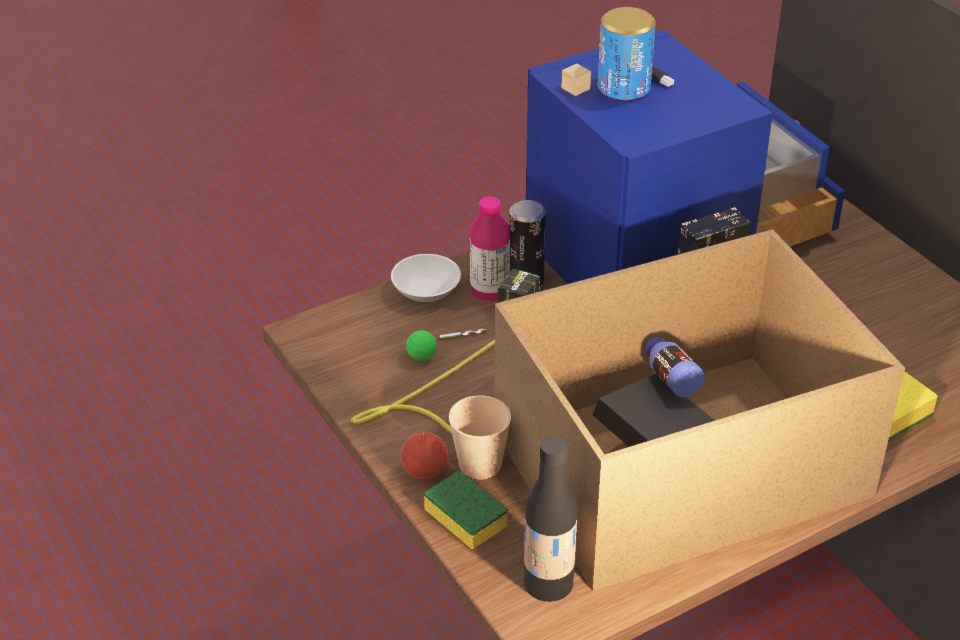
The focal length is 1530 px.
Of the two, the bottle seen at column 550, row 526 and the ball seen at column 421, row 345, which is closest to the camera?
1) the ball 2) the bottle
2) the bottle
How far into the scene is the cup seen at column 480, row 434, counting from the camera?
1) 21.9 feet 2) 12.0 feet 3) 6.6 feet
3) 6.6 feet
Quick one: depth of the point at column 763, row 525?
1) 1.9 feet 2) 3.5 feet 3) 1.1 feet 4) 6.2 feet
4) 6.2 feet
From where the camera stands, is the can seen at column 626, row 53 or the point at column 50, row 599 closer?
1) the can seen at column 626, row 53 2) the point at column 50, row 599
1) the can seen at column 626, row 53
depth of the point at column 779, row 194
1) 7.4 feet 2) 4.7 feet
1) 7.4 feet
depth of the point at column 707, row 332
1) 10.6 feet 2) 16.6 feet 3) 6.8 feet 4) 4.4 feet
3) 6.8 feet
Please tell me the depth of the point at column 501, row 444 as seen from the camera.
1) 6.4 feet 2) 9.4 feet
1) 6.4 feet
